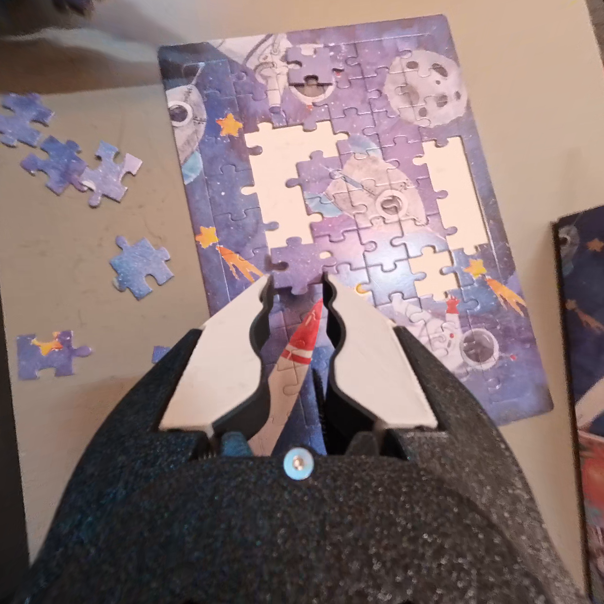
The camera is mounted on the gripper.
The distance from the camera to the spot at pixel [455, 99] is 0.190m.
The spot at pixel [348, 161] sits 0.180m from the camera.
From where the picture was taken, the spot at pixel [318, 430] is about 0.164m away.
